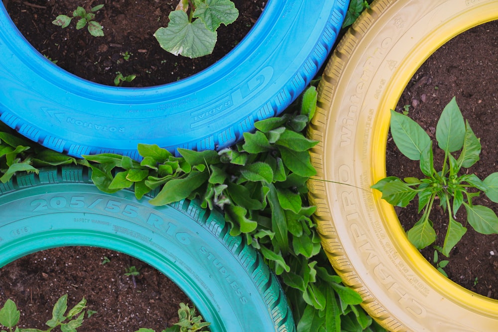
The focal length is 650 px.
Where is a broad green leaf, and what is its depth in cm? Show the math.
Location: (278, 219)
Opposite edges: (270, 183), (285, 253)
Size in pixels = √((285 - 270)² + (253 - 183)²) = 72 px
Actual size ≈ 10.7 cm
Distance = focal length × actual size / size in pixels = 650 × 10.7 / 72 = 96.6 cm
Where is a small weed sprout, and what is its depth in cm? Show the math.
Location: (82, 20)
Opposite edges: (55, 18), (99, 23)
Size in pixels = √((99 - 55)² + (23 - 18)²) = 44 px
Actual size ≈ 6.5 cm
Distance = focal length × actual size / size in pixels = 650 × 6.5 / 44 = 96.0 cm
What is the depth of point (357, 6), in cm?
98.0
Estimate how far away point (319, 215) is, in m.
0.965
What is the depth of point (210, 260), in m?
0.925
